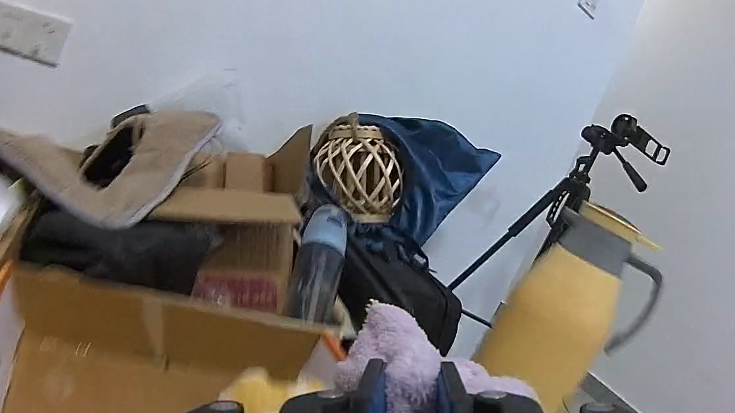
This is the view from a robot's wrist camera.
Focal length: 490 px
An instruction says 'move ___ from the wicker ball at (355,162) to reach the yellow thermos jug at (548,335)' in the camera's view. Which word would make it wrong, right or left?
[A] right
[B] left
[B]
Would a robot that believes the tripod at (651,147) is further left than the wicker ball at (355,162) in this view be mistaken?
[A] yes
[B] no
[A]
